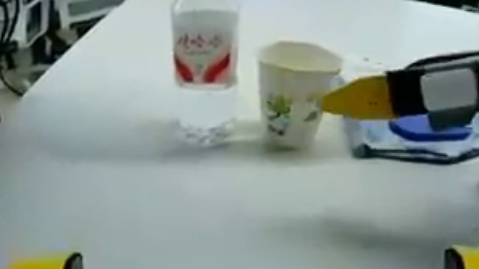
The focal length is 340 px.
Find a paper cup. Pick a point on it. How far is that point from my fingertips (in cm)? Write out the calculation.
Where the fingertips would meet: at (247, 244), depth ≈ 12.4 cm
Paper cup: at (295, 70), depth ≈ 26.9 cm
Forward = object depth - fingertip depth = 26.9 - 12.4 = 14.5 cm
Right of the fingertips ≈ 3.6 cm
Down from the fingertips ≈ -8.4 cm
Straight-line distance = √(forward² + right² + down²) = √(14.5² + 3.6² + (-8.4)²) = 17.1 cm
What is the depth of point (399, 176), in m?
0.281
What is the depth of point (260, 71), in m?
0.280
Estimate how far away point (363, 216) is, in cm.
24.1
